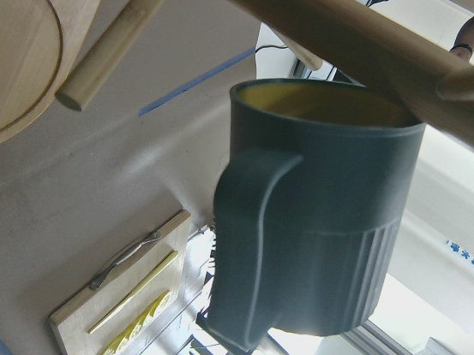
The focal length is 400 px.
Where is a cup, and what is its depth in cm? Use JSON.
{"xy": [311, 192], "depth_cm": 13.5}
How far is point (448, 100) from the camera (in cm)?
13.2
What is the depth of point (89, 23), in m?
0.28
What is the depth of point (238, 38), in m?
0.47
